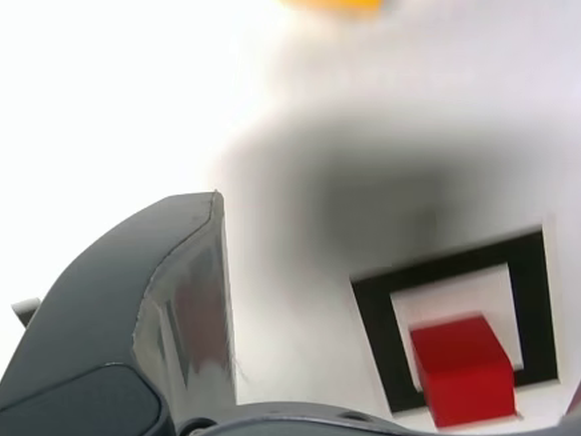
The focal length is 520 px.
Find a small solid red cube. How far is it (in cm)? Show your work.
Position in the image: (465, 371)
Edges: (455, 321), (475, 420)
Apparent size = sqrt((475 - 455)^2 + (420 - 321)^2) = 101 px
True size ≈ 5.3 cm
Distance = focal length * true size / apparent size = 520 * 5.3 / 101 = 27.3 cm
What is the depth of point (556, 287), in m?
0.272
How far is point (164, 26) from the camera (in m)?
0.227
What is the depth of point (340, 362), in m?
0.307
